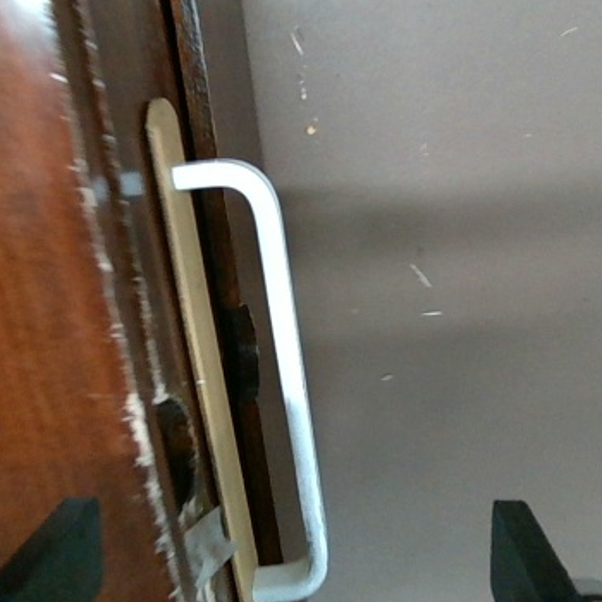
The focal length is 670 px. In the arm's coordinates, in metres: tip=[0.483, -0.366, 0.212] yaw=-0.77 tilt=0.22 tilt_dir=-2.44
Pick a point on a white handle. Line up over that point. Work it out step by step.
White handle: at (282, 583)
Spot straight below the gripper: (312, 388)
Gap right in the picture: about -0.012 m
Gap up in the picture: about -0.069 m
Picture right, in the arm's axes = (cos(yaw), sin(yaw)) = (cos(-0.77), sin(-0.77)) = (0.718, -0.696)
Picture up, in the arm's axes = (-sin(yaw), cos(yaw)) = (0.696, 0.718)
Move = gap right * picture right + gap up * picture up = -0.012 * (0.718, -0.696) + (-0.069) * (0.696, 0.718) = (-0.057, -0.041) m
Target = tip + move = (0.483, -0.366) + (-0.057, -0.041) = (0.426, -0.407) m
Distance to move = sqrt((-0.057)^2 + (-0.041)^2) = 0.070 m
Lined up already (within 0.02 m)? 0.070 >= 0.02, so no
